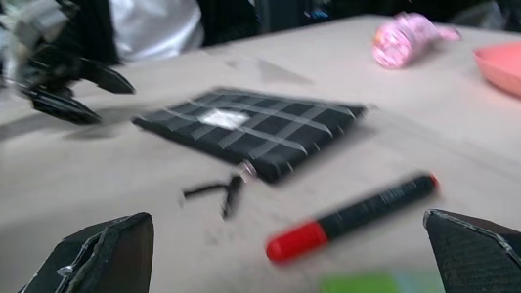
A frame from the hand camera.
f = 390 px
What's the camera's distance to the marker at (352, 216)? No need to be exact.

Looks like 0.23 m.

